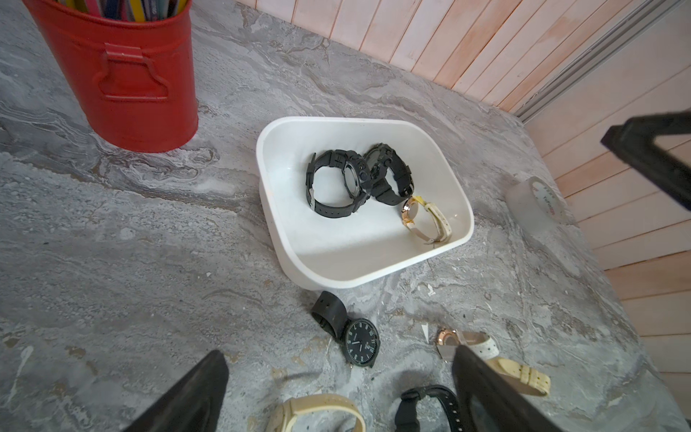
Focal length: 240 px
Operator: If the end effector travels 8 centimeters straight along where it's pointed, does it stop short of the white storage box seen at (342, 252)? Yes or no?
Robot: yes
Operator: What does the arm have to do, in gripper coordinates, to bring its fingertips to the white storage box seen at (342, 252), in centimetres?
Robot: In the end effector's own frame, reaching the white storage box seen at (342, 252) takes a move of 0.3 centimeters right, 6.3 centimeters down and 16.2 centimeters forward.
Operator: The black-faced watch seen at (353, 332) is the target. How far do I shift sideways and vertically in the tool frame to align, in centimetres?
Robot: The alignment correction needed for the black-faced watch seen at (353, 332) in the gripper's frame is 1.4 centimeters right and 10.6 centimeters down.
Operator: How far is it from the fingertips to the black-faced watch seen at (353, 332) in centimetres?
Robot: Distance from the fingertips to the black-faced watch seen at (353, 332): 14.7 centimeters.
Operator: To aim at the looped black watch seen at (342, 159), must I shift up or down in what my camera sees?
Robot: In my own camera frame, to point at the looped black watch seen at (342, 159) I have to go up.
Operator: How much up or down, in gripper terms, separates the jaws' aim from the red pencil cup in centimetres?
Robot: In tool coordinates, the vertical delta from the gripper's pointing axis to the red pencil cup is 10.3 centimeters up.
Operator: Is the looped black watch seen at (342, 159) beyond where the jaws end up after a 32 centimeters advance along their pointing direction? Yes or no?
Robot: no
